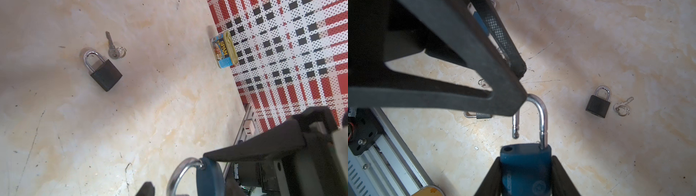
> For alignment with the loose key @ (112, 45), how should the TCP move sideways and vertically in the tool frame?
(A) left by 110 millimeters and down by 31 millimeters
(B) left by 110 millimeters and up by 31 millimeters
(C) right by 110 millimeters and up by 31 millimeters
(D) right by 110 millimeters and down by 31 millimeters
(B) left by 110 millimeters and up by 31 millimeters
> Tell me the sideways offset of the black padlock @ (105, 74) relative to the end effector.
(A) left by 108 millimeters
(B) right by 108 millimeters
(A) left by 108 millimeters
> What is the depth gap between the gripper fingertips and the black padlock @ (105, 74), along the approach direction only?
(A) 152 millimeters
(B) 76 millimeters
(A) 152 millimeters
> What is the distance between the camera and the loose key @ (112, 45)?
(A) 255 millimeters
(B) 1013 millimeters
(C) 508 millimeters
(A) 255 millimeters
